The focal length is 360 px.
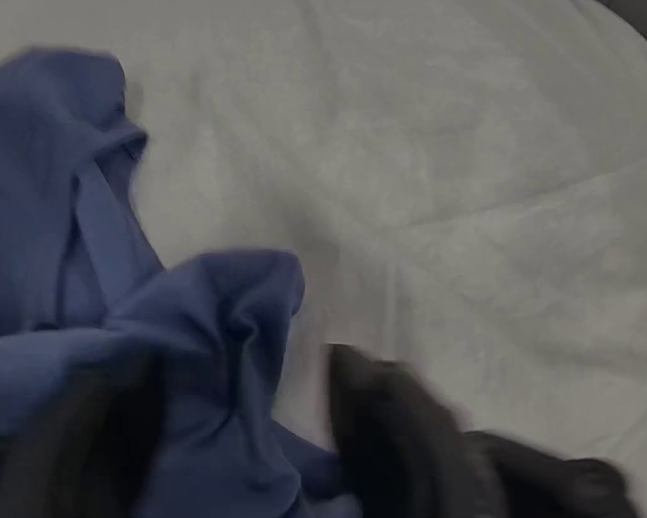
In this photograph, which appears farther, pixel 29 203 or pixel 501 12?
pixel 501 12

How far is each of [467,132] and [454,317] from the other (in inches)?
5.18

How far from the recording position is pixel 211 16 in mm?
256

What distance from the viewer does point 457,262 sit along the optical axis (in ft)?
0.62

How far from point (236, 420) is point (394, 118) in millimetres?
200

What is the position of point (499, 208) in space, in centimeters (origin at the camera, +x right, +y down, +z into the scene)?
(11.0, -2.7, 20.9)

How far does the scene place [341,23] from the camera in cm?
27.3

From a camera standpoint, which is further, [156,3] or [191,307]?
[156,3]

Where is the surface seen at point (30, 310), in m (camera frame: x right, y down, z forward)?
(-0.142, 0.033, 0.138)

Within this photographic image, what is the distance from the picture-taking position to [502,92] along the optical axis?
26.2cm

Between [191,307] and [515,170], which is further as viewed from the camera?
[515,170]

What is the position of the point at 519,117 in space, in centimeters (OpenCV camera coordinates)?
(16.3, -10.4, 25.2)

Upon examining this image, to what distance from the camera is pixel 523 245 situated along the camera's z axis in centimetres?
20.2

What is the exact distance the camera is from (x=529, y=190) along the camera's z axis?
8.68 inches

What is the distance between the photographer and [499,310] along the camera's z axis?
18.3cm

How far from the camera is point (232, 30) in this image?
0.814ft

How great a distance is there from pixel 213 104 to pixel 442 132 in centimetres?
15.5

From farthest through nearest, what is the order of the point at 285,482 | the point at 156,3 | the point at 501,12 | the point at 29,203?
the point at 501,12 > the point at 156,3 > the point at 29,203 > the point at 285,482

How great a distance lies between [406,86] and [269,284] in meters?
0.18

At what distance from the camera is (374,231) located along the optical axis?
0.19 m

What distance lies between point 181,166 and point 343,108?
0.11 m

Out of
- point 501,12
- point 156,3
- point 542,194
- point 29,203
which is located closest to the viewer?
point 29,203

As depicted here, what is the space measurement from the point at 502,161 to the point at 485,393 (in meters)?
0.15
